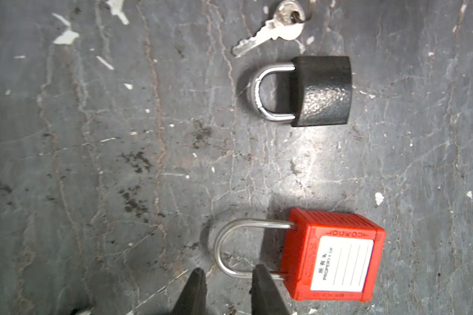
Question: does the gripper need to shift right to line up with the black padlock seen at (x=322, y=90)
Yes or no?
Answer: yes

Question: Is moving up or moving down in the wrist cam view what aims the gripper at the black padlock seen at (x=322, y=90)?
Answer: In the picture, up.

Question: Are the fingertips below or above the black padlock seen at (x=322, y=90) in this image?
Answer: The fingertips appear below the black padlock seen at (x=322, y=90) in the image.

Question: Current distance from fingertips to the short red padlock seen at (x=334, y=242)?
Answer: Approximately 60 mm.

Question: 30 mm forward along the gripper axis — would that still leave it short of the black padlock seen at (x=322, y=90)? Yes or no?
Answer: yes

